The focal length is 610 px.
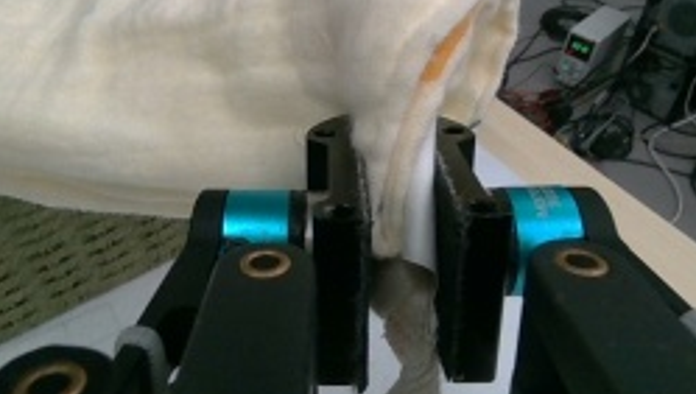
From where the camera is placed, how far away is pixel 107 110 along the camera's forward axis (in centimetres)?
13.5

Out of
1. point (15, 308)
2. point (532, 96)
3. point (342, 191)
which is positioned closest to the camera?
point (342, 191)

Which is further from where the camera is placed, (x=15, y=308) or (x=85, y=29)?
(x=15, y=308)

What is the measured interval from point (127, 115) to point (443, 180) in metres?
0.081

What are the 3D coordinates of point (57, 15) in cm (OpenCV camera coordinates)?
(-7.1, -4.4, 14.1)

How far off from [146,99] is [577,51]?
1603 millimetres

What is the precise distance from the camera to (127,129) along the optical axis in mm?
135

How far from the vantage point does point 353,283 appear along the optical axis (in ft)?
0.252

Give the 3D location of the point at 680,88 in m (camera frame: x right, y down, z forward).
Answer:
(0.796, -0.263, 1.469)

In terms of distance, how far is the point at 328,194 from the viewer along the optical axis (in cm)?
8.1

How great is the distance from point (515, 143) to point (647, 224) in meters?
0.103

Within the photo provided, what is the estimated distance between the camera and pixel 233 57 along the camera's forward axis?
12.0 cm

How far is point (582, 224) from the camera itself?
79 mm

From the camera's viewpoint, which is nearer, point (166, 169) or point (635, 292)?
point (635, 292)

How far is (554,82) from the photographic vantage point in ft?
5.456

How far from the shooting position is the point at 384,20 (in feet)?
0.314

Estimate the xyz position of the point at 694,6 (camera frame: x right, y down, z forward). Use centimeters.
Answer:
(77.4, -42.6, 135.5)

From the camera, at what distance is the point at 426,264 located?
0.090 metres

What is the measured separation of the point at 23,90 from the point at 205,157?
5.4cm

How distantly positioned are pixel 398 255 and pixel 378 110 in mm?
23

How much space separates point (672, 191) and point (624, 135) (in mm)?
169

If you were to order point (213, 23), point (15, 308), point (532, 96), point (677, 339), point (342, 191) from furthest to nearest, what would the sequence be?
point (532, 96) → point (15, 308) → point (213, 23) → point (342, 191) → point (677, 339)

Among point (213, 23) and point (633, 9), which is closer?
point (213, 23)
